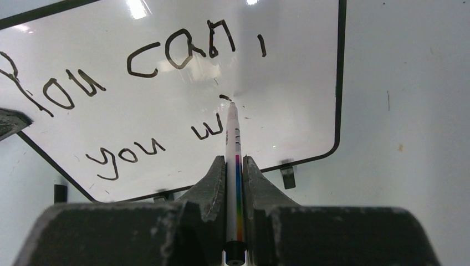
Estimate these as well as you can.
- tool tip to the white marker at 231,139: 15 mm
- the whiteboard at 289,111 depth along approach from fingertips: 79 mm
- required lateral move for the whiteboard at 289,111: Right
